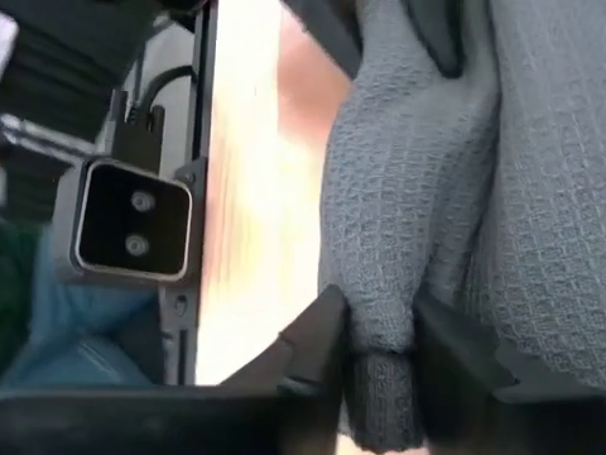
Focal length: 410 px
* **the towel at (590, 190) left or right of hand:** right
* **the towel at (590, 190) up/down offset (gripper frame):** up 2.9 centimeters
